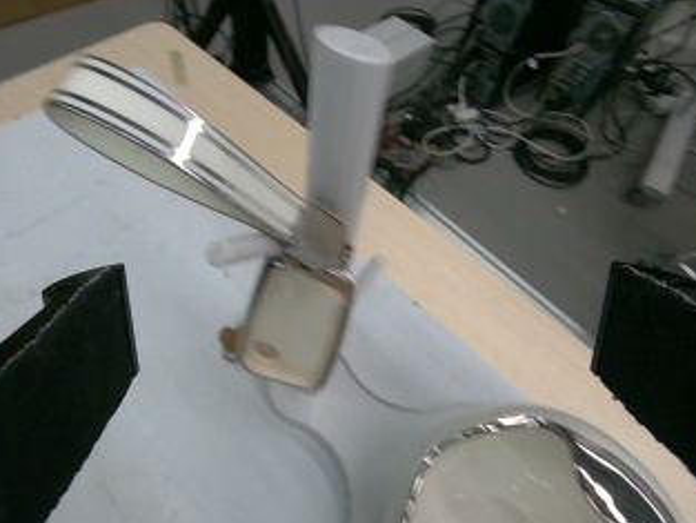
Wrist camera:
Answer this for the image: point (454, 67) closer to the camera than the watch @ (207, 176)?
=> No
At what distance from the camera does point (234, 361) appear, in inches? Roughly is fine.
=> About 13 in.
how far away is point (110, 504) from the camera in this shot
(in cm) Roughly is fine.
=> It's roughly 28 cm from the lens.
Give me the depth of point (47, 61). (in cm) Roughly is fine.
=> 146 cm or so.
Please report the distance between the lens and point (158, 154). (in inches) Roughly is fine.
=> Roughly 5 in from the viewpoint.
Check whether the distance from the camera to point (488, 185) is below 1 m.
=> No
